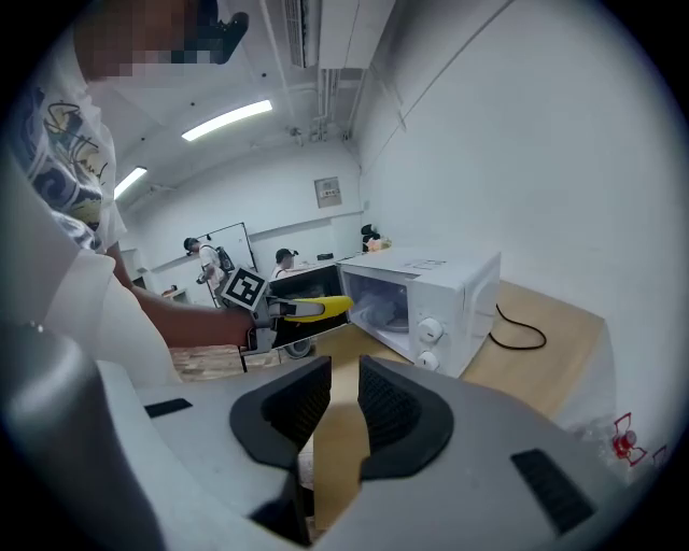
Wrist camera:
the microwave camera range:
0.24 metres
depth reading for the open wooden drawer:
Not in frame
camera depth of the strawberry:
No strawberry visible
